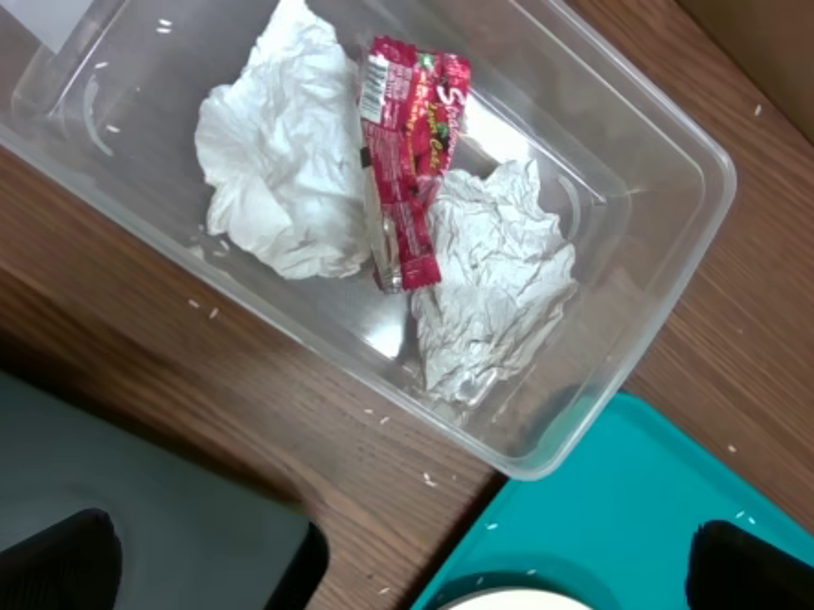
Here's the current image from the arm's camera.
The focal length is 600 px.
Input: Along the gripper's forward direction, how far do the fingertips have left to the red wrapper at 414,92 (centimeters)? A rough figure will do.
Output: 28
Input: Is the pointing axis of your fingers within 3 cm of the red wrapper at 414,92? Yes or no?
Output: no
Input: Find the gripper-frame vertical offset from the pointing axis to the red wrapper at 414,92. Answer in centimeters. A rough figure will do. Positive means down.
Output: -5
